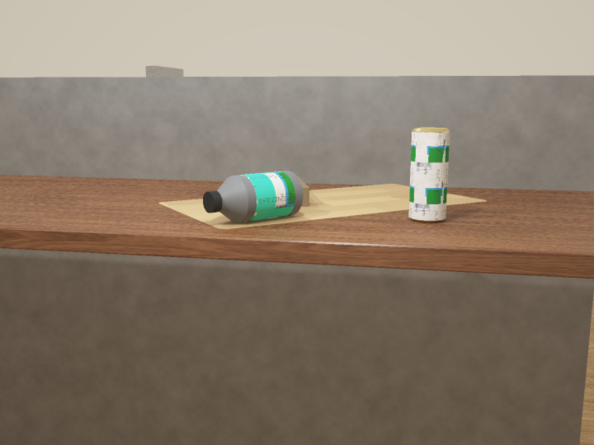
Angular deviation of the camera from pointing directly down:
79°
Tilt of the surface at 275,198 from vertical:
2°
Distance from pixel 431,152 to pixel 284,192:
21 centimetres
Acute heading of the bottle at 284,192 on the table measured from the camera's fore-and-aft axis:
50°
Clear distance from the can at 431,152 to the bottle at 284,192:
16 centimetres
